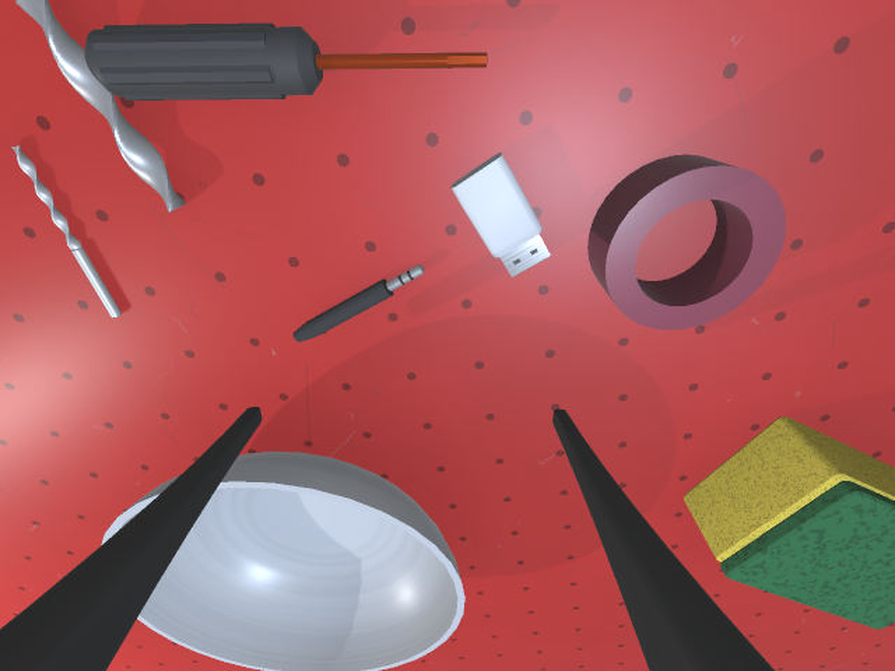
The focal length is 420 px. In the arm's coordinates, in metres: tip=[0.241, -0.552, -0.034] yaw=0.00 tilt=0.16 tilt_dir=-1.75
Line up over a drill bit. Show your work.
Drill bit: pixel (104, 101)
Spot straight below the gripper: (414, 369)
Error right in the image ≈ -0.080 m
Error up in the image ≈ 0.092 m
Image right, in the arm's axes = (cos(yaw), sin(yaw)) = (cos(0.00), sin(0.00)) = (1.000, 0.000)
Image up, in the arm's axes = (-sin(yaw), cos(yaw)) = (0.000, 1.000)
Move = error right * image right + error up * image up = -0.080 * (1.000, 0.000) + 0.092 * (0.000, 1.000) = (-0.080, 0.092) m
Goal = tip + move = (0.241, -0.552) + (-0.080, 0.092) = (0.161, -0.460) m
Length of the move = sqrt((-0.080)^2 + 0.092^2) = 0.122 m
Lined up before moving (within 0.02 m)? 0.122 >= 0.02, so no
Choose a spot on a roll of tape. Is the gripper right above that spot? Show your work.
Roll of tape: pixel (720, 264)
Spot straight below the gripper: (414, 369)
Error right in the image ≈ 0.098 m
Error up in the image ≈ 0.051 m
Image right, in the arm's axes = (cos(yaw), sin(yaw)) = (cos(0.00), sin(0.00)) = (1.000, 0.000)
Image up, in the arm's axes = (-sin(yaw), cos(yaw)) = (0.000, 1.000)
Move = error right * image right + error up * image up = 0.098 * (1.000, 0.000) + 0.051 * (0.000, 1.000) = (0.098, 0.051) m
Goal = tip + move = (0.241, -0.552) + (0.098, 0.051) = (0.339, -0.501) m
Length of the move = sqrt(0.098^2 + 0.051^2) = 0.110 m
Lined up (within 0.02 m)? 0.110 >= 0.02, so no
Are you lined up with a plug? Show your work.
Plug: pixel (354, 305)
Spot straight below the gripper: (414, 369)
Error right in the image ≈ -0.019 m
Error up in the image ≈ 0.031 m
Image right, in the arm's axes = (cos(yaw), sin(yaw)) = (cos(0.00), sin(0.00)) = (1.000, 0.000)
Image up, in the arm's axes = (-sin(yaw), cos(yaw)) = (0.000, 1.000)
Move = error right * image right + error up * image up = -0.019 * (1.000, 0.000) + 0.031 * (0.000, 1.000) = (-0.019, 0.031) m
Goal = tip + move = (0.241, -0.552) + (-0.019, 0.031) = (0.222, -0.521) m
Length of the move = sqrt((-0.019)^2 + 0.031^2) = 0.036 m
Lined up (within 0.02 m)? 0.036 >= 0.02, so no
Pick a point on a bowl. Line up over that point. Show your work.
Bowl: pixel (306, 571)
Spot straight below the gripper: (414, 369)
Error right in the image ≈ -0.061 m
Error up in the image ≈ -0.132 m
Image right, in the arm's axes = (cos(yaw), sin(yaw)) = (cos(0.00), sin(0.00)) = (1.000, 0.000)
Image up, in the arm's axes = (-sin(yaw), cos(yaw)) = (0.000, 1.000)
Move = error right * image right + error up * image up = -0.061 * (1.000, 0.000) + (-0.132) * (0.000, 1.000) = (-0.061, -0.132) m
Goal = tip + move = (0.241, -0.552) + (-0.061, -0.132) = (0.180, -0.684) m
Length of the move = sqrt((-0.061)^2 + (-0.132)^2) = 0.145 m
Lined up before moving (within 0.02 m)? 0.145 >= 0.02, so no
